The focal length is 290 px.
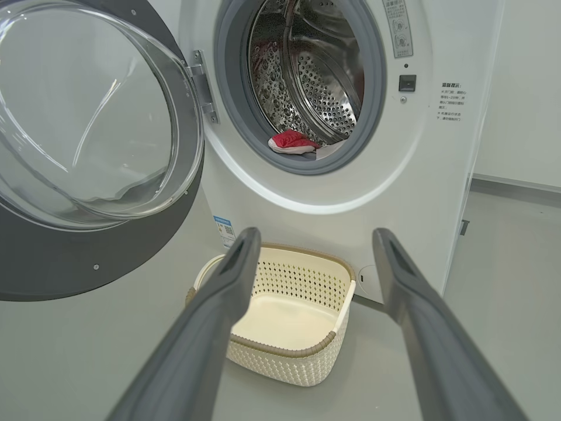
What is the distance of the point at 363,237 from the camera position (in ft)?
1.685

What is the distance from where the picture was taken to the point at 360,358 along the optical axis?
0.505 metres

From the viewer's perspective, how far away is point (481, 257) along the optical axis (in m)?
0.676

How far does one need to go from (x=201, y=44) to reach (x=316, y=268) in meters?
0.463

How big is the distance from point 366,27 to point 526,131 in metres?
0.680

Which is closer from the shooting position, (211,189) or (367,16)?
(367,16)

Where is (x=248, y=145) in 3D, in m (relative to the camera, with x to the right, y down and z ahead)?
(-0.065, -0.129, 0.588)

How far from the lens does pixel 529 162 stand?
77.4 centimetres

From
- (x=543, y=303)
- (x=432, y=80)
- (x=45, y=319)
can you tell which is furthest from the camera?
(x=45, y=319)

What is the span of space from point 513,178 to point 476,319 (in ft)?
1.716

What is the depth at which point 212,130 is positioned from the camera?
616mm

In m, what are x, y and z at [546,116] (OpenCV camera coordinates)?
(0.697, -0.251, 0.703)

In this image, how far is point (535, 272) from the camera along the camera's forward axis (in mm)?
607

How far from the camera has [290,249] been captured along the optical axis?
59.5cm

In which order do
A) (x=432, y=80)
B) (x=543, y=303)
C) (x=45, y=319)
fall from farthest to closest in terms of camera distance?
(x=45, y=319), (x=543, y=303), (x=432, y=80)

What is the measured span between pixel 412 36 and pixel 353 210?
0.854 ft

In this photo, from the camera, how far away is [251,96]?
1.892ft

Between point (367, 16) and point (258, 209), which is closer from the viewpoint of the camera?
point (367, 16)

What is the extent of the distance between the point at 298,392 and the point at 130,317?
17.60 inches

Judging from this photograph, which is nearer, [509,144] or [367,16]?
[367,16]

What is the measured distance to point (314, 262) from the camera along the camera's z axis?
22.75 inches

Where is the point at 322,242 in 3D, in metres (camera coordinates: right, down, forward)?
(0.083, 0.064, 0.579)

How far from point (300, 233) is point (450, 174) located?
1.011 feet
